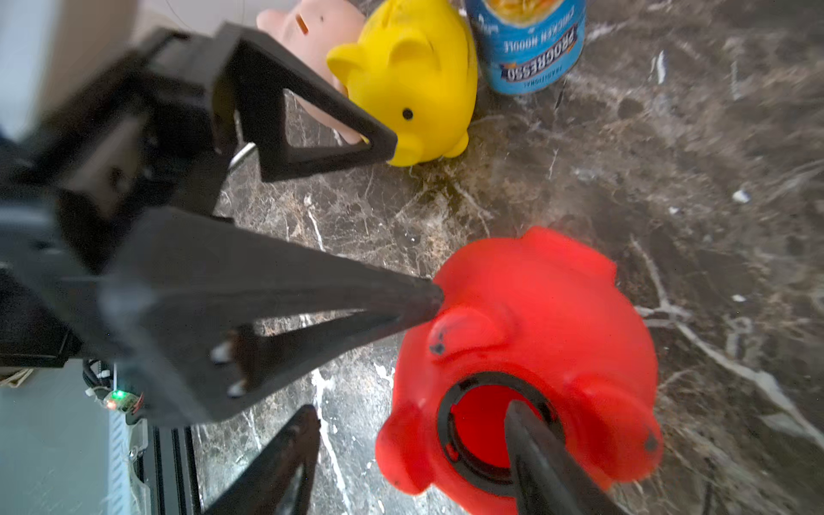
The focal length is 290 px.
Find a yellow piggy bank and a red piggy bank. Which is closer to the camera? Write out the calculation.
Yellow piggy bank: pixel (407, 72), depth: about 18.7 cm
Red piggy bank: pixel (536, 333), depth: about 9.7 cm
Comparison: 9.7 < 18.7
Closer to the camera: red piggy bank
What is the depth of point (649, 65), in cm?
21.2
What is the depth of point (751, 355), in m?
0.146
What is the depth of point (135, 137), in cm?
7.9
